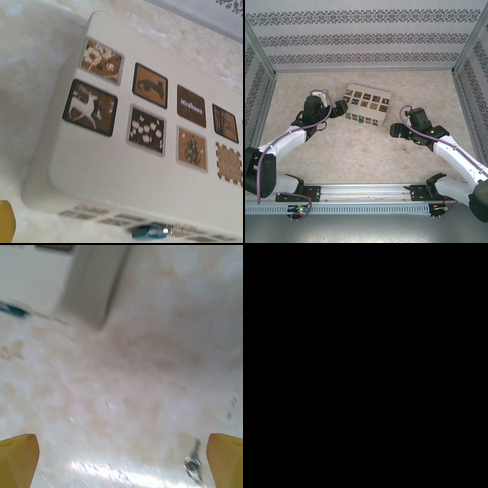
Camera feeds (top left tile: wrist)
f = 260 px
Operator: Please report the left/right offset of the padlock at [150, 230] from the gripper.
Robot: 0.009 m right.
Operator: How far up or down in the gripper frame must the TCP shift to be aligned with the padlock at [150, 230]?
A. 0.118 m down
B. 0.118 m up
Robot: A
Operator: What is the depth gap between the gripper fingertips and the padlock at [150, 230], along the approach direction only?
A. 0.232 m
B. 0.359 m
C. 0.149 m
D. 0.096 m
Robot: D
